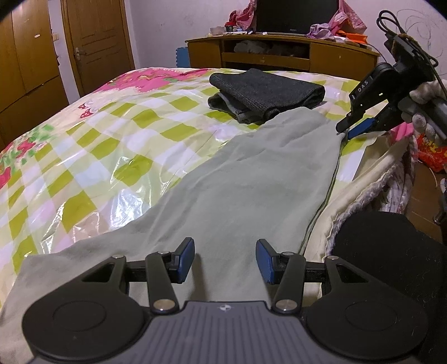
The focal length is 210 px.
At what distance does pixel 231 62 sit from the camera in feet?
3.978

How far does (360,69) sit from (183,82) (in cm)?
85.7

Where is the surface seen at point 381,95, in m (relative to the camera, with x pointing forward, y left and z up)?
(0.204, -0.219, 0.135)

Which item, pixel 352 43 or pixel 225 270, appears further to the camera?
pixel 352 43

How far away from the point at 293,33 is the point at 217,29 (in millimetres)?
565

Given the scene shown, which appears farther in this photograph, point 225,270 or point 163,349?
point 225,270

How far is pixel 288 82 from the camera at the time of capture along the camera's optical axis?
458mm

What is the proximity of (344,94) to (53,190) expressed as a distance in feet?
2.292

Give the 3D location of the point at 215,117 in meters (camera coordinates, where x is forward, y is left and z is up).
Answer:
(0.412, 0.017, 0.157)

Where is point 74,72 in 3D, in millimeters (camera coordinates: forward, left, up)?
(1779, 1874, 1504)

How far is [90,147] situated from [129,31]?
9.694ft

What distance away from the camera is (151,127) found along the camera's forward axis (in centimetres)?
37.4

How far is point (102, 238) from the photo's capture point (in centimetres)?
20.5

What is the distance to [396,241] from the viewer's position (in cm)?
13.5

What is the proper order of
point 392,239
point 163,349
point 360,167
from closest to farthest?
point 163,349, point 392,239, point 360,167

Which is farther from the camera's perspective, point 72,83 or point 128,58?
point 128,58

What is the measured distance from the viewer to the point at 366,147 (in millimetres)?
248

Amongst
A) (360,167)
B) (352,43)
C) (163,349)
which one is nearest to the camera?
(163,349)

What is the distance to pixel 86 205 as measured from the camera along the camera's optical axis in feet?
0.798

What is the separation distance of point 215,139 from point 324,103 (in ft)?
0.971

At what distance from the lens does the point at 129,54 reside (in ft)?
7.434

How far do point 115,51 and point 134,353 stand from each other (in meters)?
3.186

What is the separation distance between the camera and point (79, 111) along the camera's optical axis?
1.923 ft
